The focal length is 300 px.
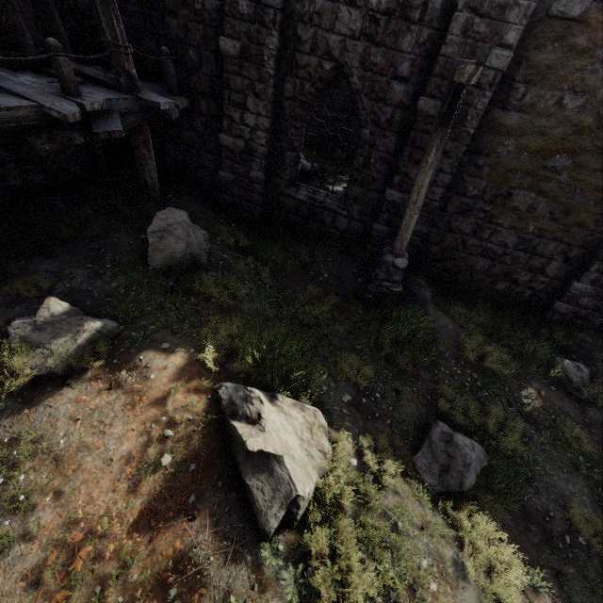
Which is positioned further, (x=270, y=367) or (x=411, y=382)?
(x=411, y=382)

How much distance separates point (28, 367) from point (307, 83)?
307 inches

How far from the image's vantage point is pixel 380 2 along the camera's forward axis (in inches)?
238

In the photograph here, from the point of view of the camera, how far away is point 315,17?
6.44 m

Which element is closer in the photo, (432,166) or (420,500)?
(420,500)

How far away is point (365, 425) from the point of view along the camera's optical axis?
488 cm

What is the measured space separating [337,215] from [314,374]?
17.8ft

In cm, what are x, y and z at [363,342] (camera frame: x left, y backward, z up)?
(-136, -662, -90)

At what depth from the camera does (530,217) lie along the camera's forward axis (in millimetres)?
7473

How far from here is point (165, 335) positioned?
16.0 ft

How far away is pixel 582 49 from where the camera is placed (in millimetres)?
5656

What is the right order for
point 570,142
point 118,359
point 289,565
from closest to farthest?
point 289,565 < point 118,359 < point 570,142

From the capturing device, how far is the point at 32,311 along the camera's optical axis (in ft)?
15.9

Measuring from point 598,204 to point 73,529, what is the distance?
35.9 ft

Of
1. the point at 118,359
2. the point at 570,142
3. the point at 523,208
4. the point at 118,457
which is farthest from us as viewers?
the point at 523,208

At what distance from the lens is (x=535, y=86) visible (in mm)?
6133

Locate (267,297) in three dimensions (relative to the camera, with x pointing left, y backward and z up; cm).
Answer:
(73, -638, 9)

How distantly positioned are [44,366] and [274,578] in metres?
3.88

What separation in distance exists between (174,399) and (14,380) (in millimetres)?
2044

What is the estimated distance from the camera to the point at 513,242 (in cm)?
794

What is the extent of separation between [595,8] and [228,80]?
7268 millimetres

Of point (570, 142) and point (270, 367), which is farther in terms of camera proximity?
point (570, 142)

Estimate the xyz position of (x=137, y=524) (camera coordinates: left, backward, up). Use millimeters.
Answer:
(1728, -3168, -2341)
